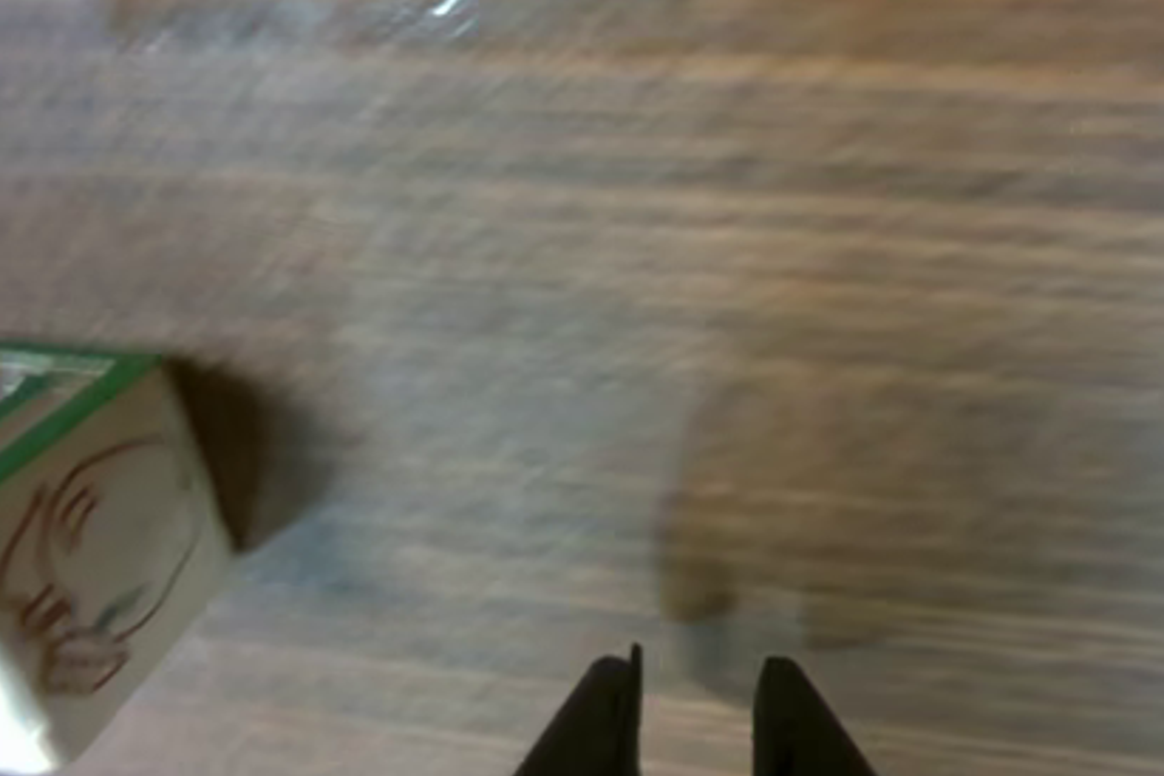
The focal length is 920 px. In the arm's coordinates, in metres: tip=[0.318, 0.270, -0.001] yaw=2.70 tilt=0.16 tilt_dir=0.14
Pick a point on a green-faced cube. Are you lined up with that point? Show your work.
Green-faced cube: at (15, 550)
Spot straight below the gripper: (707, 628)
Error right in the picture ≈ -0.059 m
Error up in the picture ≈ 0.023 m
Picture right, in the arm's axes = (cos(yaw), sin(yaw)) = (cos(2.70), sin(2.70)) = (-0.904, 0.427)
Picture up, in the arm's axes = (-sin(yaw), cos(yaw)) = (-0.427, -0.904)
Move = error right × picture right + error up × picture up = -0.059 × (-0.904, 0.427) + 0.023 × (-0.427, -0.904) = (0.044, -0.046) m
New position = tip + move = (0.318, 0.270) + (0.044, -0.046) = (0.362, 0.224) m
Length of the move = √(0.044² + (-0.046)²) = 0.064 m
Lined up (within 0.02 m)? 0.064 ≥ 0.02, so no
